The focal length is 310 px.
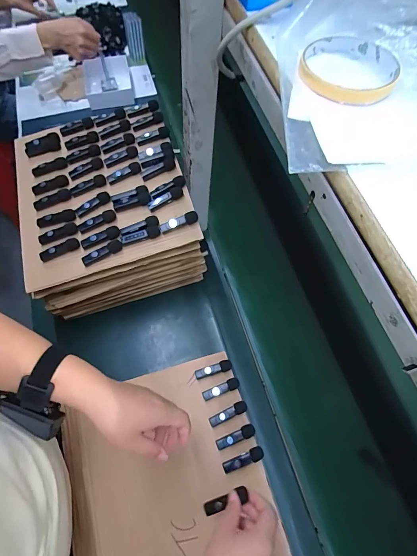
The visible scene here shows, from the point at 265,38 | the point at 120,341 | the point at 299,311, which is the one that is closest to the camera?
the point at 265,38

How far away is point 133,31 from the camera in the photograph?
0.891m

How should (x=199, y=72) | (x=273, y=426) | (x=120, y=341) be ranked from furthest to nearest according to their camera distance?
(x=120, y=341) → (x=273, y=426) → (x=199, y=72)

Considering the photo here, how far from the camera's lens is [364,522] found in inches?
22.68

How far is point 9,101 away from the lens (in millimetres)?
1083

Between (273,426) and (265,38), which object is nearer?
(265,38)

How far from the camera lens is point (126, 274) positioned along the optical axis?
0.549m

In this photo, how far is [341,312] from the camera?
0.717 m

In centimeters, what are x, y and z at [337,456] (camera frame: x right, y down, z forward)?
(27.3, 37.7, 66.3)

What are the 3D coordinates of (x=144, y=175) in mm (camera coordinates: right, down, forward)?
(-114, -183, 563)

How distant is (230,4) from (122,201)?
0.315 m

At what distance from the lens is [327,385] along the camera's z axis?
733mm

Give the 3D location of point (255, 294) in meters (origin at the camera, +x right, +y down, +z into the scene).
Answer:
(0.117, 0.042, 0.785)

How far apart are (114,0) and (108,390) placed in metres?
1.344

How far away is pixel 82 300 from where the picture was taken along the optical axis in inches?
22.23

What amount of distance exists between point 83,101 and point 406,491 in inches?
47.06

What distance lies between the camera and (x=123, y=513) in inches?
18.48

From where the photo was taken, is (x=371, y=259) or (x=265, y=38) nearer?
(x=371, y=259)

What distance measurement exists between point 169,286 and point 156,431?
0.972ft

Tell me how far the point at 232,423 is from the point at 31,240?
0.455 metres

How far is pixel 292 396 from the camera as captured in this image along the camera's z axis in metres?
0.760

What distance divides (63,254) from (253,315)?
1.543 ft

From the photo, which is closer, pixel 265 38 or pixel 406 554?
pixel 265 38
